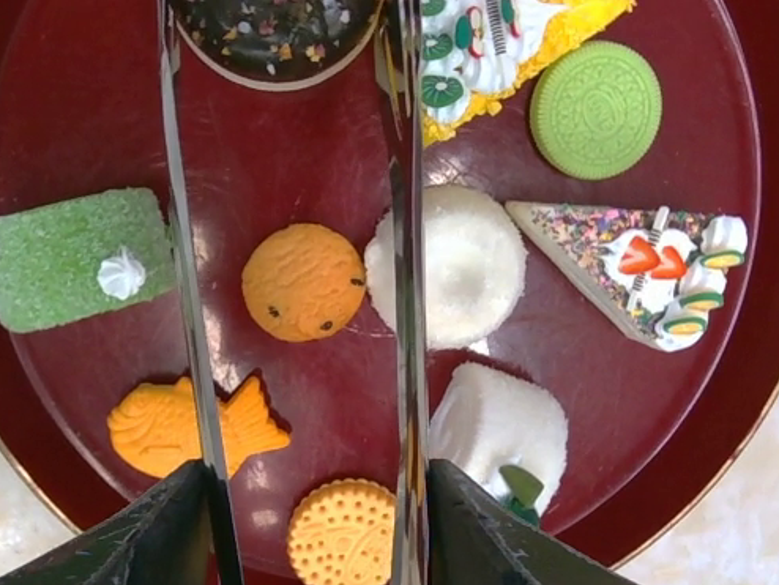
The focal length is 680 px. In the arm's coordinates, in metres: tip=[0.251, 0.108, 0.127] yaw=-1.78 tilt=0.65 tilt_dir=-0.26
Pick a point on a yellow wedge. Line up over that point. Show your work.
Yellow wedge: at (503, 41)
Where the gripper would land: (311, 369)
Gap right in the picture ≈ 0.055 m
Gap up in the picture ≈ 0.105 m
Picture right, in the arm's axes = (cos(yaw), sin(yaw)) = (cos(-1.78), sin(-1.78)) = (-0.208, -0.978)
Picture up, in the arm's axes = (-sin(yaw), cos(yaw)) = (0.978, -0.208)
Move = gap right × picture right + gap up × picture up = 0.055 × (-0.208, -0.978) + 0.105 × (0.978, -0.208) = (0.091, -0.076) m
New position = tip + move = (0.251, 0.108) + (0.091, -0.076) = (0.342, 0.032) m
Distance to move = √(0.091² + (-0.076)²) = 0.119 m
Lined up before the move (within 0.02 m)? 0.119 ≥ 0.02, so no
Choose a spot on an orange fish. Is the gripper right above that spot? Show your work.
Orange fish: at (149, 428)
Where the gripper would land: (311, 369)
Gap right in the picture ≈ -0.057 m
Gap up in the picture ≈ -0.017 m
Picture right, in the arm's axes = (cos(yaw), sin(yaw)) = (cos(-1.78), sin(-1.78)) = (-0.208, -0.978)
Picture up, in the arm's axes = (-sin(yaw), cos(yaw)) = (0.978, -0.208)
Move = gap right × picture right + gap up × picture up = -0.057 × (-0.208, -0.978) + (-0.017) × (0.978, -0.208) = (-0.005, 0.059) m
New position = tip + move = (0.251, 0.108) + (-0.005, 0.059) = (0.246, 0.167) m
Distance to move = √((-0.005)² + 0.059²) = 0.059 m
Lined up (within 0.02 m)? 0.059 ≥ 0.02, so no
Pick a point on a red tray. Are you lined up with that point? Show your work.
Red tray: at (62, 136)
Where the gripper would land: (311, 369)
Gap right in the picture ≈ -0.084 m
Gap up in the picture ≈ 0.082 m
Picture right, in the arm's axes = (cos(yaw), sin(yaw)) = (cos(-1.78), sin(-1.78)) = (-0.208, -0.978)
Picture up, in the arm's axes = (-sin(yaw), cos(yaw)) = (0.978, -0.208)
Move = gap right × picture right + gap up × picture up = -0.084 × (-0.208, -0.978) + 0.082 × (0.978, -0.208) = (0.098, 0.065) m
New position = tip + move = (0.251, 0.108) + (0.098, 0.065) = (0.349, 0.173) m
Distance to move = √(0.098² + 0.065²) = 0.118 m
Lined up (within 0.02 m)? 0.118 ≥ 0.02, so no
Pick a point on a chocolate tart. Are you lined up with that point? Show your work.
Chocolate tart: at (275, 26)
Where the gripper would land: (311, 369)
Gap right in the picture ≈ -0.009 m
Gap up in the picture ≈ 0.101 m
Picture right, in the arm's axes = (cos(yaw), sin(yaw)) = (cos(-1.78), sin(-1.78)) = (-0.208, -0.978)
Picture up, in the arm's axes = (-sin(yaw), cos(yaw)) = (0.978, -0.208)
Move = gap right × picture right + gap up × picture up = -0.009 × (-0.208, -0.978) + 0.101 × (0.978, -0.208) = (0.101, -0.012) m
New position = tip + move = (0.251, 0.108) + (0.101, -0.012) = (0.352, 0.096) m
Distance to move = √(0.101² + (-0.012)²) = 0.102 m
Lined up (within 0.02 m)? 0.102 ≥ 0.02, so no
